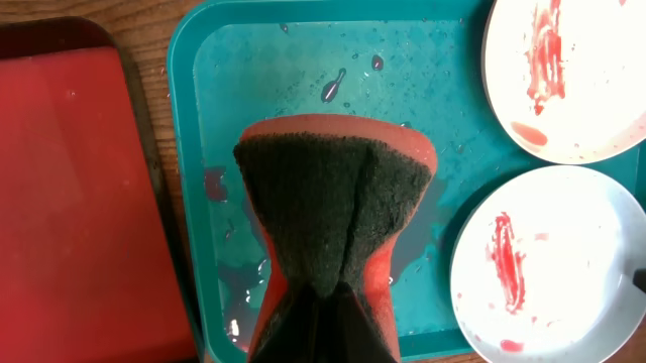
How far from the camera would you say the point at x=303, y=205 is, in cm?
Approximately 8.5 cm.
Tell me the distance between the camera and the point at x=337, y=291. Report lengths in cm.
Approximately 8.5 cm.
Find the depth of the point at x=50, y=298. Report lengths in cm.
Approximately 25.7 cm.
